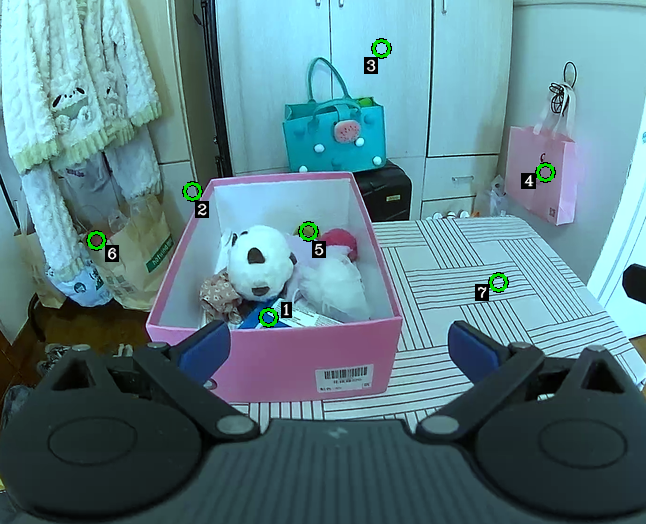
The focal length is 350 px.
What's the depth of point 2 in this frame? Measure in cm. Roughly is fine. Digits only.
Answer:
128
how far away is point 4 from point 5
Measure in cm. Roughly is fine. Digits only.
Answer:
85
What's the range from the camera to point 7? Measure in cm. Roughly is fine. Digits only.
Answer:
45
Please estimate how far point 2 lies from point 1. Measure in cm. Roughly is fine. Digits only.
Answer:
107
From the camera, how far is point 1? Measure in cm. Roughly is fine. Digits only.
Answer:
37
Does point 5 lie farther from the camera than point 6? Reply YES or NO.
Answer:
NO
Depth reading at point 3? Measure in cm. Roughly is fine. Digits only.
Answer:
96
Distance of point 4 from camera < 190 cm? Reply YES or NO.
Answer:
YES
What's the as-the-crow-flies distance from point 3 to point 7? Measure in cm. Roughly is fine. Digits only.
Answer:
89
